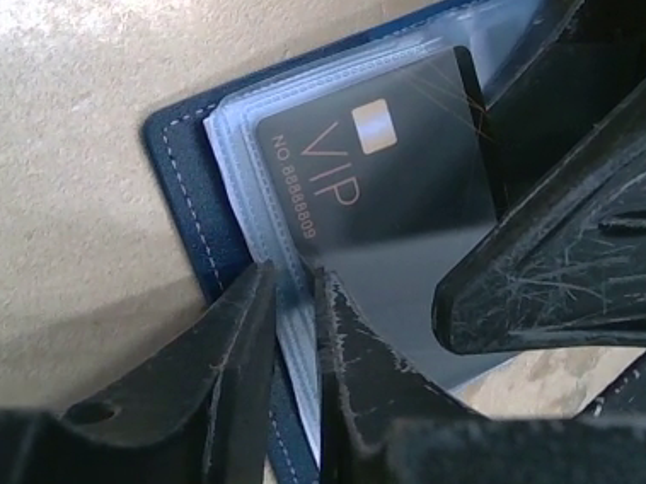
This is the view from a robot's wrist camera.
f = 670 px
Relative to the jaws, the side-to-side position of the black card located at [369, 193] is 0.7 inches to the right.
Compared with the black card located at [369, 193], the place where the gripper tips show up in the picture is lower.
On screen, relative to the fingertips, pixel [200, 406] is lower.
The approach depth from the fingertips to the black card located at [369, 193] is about 0.7 inches.
